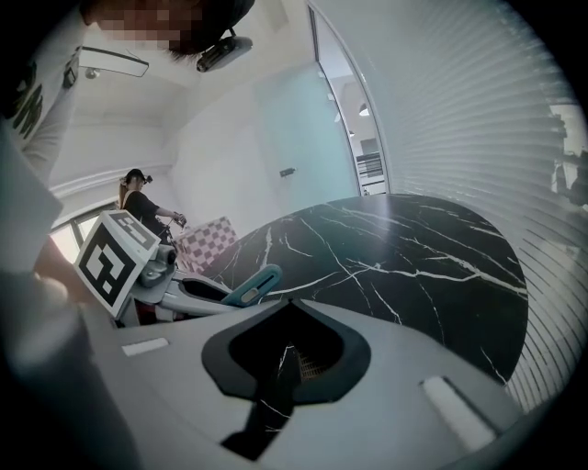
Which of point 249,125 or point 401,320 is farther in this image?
point 249,125

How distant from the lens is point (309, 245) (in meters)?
0.343

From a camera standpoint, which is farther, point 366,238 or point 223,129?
point 223,129

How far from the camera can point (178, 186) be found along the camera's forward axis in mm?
2058

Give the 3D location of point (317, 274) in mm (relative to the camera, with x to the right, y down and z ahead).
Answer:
(39, 74, 233)

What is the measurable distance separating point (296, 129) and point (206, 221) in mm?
2020

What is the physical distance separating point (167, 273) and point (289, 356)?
173mm

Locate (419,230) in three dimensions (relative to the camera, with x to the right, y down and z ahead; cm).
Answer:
(25.7, -0.1, 23.0)

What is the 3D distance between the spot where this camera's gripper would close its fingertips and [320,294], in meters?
0.101

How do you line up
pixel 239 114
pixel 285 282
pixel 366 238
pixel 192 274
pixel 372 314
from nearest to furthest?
pixel 372 314, pixel 192 274, pixel 285 282, pixel 366 238, pixel 239 114

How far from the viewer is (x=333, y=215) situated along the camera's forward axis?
496 mm

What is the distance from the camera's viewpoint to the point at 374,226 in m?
0.317

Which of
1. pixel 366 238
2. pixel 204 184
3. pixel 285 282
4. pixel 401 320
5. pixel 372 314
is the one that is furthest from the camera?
pixel 204 184

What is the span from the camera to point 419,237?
8.40 inches

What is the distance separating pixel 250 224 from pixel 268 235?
1601 mm

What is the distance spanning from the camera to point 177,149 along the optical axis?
180.2cm

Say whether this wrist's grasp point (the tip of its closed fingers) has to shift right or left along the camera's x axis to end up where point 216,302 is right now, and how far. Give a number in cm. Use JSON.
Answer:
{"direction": "left", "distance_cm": 8.3}

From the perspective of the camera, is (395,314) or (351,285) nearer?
(395,314)

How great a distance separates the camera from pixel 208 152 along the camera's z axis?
5.715 ft

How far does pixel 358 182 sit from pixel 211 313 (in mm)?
1815

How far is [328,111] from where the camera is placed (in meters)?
1.313

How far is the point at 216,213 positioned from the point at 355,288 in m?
2.371

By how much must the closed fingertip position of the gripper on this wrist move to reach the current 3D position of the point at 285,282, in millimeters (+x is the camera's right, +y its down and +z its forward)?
(-10, 38, 132)

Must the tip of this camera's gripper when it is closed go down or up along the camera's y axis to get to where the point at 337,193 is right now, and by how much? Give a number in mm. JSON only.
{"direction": "up", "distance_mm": 530}

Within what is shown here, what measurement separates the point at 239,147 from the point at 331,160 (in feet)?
4.016

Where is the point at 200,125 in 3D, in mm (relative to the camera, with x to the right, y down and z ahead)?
(-1466, -1659, 1597)

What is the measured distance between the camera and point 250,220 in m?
1.997
